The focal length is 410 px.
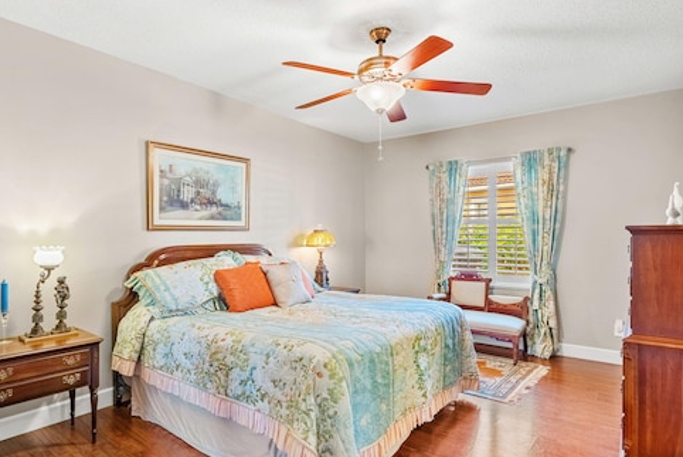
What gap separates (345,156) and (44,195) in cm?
376

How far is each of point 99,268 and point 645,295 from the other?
3.56 metres

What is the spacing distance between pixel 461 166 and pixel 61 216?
4288 millimetres

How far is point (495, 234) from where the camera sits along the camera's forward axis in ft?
16.7

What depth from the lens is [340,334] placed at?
2.33 m

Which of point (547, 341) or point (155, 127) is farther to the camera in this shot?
point (547, 341)

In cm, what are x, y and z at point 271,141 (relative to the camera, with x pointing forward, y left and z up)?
(462, 80, 97)

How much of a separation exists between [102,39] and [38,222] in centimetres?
138

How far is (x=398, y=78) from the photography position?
8.93ft

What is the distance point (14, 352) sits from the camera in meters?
2.23

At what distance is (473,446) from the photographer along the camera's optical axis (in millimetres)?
2581

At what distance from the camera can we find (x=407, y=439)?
8.72ft

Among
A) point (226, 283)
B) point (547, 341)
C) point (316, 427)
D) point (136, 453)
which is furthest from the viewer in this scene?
point (547, 341)

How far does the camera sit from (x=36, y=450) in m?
2.41

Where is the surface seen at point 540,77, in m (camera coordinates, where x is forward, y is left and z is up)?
(3.75, -1.75, 1.32)

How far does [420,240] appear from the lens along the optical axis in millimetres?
5635

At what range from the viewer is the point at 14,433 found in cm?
257

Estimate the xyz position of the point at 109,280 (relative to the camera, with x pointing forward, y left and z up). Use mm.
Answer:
(3130, 1821, -408)

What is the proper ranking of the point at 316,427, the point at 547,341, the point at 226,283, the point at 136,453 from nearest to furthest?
the point at 316,427 → the point at 136,453 → the point at 226,283 → the point at 547,341

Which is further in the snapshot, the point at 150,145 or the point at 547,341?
the point at 547,341

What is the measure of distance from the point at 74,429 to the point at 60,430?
0.09 metres

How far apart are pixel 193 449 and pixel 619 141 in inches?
188

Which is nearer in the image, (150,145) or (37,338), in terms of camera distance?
(37,338)
